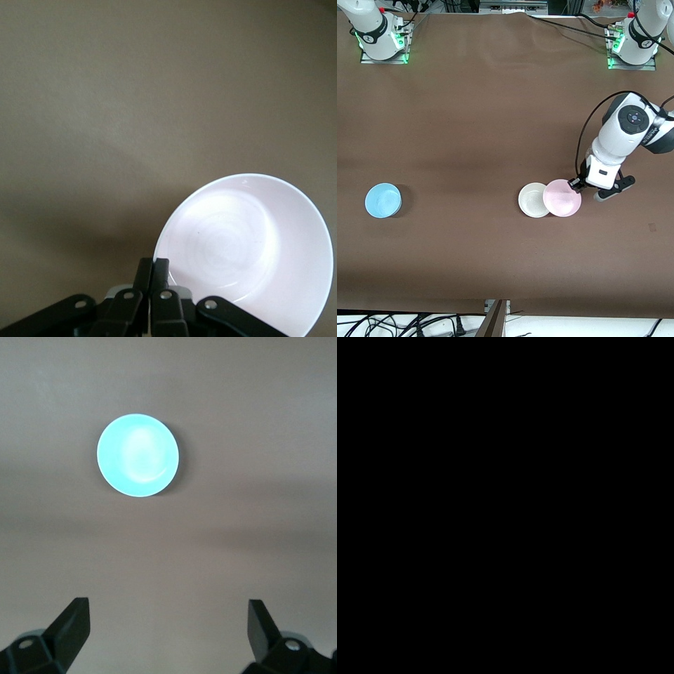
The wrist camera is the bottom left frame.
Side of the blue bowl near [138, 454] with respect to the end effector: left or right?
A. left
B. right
A
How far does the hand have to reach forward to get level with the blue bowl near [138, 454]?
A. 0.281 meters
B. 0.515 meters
A
